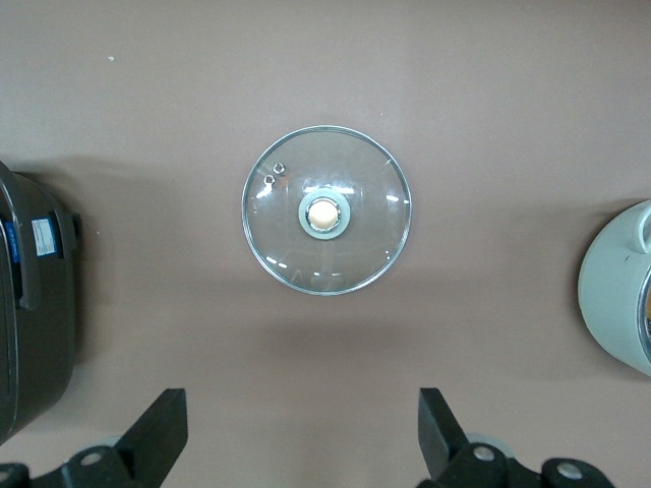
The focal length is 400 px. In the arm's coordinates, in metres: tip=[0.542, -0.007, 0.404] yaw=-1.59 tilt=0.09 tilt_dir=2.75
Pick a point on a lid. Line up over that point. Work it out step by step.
Lid: at (327, 198)
Where the gripper would land: (330, 243)
Error right in the picture ≈ -0.002 m
Error up in the picture ≈ 0.066 m
Picture right, in the arm's axes = (cos(yaw), sin(yaw)) = (cos(-1.59), sin(-1.59)) = (-0.019, -1.000)
Picture up, in the arm's axes = (-sin(yaw), cos(yaw)) = (1.000, -0.019)
Move = error right · picture right + error up · picture up = -0.002 · (-0.019, -1.000) + 0.066 · (1.000, -0.019) = (0.066, 0.001) m
New position = tip + move = (0.542, -0.007) + (0.066, 0.001) = (0.608, -0.006) m
Distance to move = √(0.066² + 0.001²) = 0.066 m
Lined up already (within 0.02 m)? 0.066 ≥ 0.02, so no
